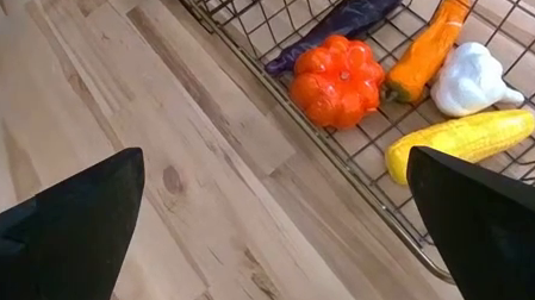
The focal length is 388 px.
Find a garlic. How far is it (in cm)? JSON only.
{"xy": [472, 77], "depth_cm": 30.7}
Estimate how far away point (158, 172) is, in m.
0.391
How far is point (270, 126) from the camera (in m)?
0.384
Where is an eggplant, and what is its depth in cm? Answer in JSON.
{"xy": [342, 16], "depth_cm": 37.7}
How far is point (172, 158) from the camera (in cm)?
39.4
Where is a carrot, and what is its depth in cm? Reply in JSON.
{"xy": [428, 49], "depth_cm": 34.2}
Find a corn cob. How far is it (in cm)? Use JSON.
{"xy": [460, 141], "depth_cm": 30.2}
